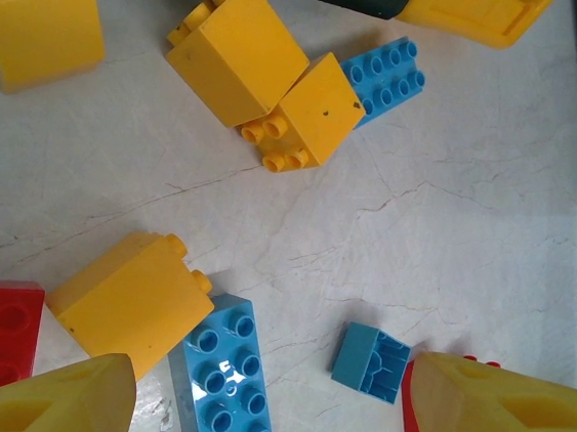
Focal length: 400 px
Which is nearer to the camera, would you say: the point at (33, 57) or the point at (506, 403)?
the point at (506, 403)
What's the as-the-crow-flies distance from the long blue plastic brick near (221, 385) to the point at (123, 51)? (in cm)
approx. 13.0 cm
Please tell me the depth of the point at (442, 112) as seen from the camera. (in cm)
approx. 27.9 cm
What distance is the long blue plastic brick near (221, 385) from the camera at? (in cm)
approx. 14.7 cm
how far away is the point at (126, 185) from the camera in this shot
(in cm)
approx. 14.8 cm
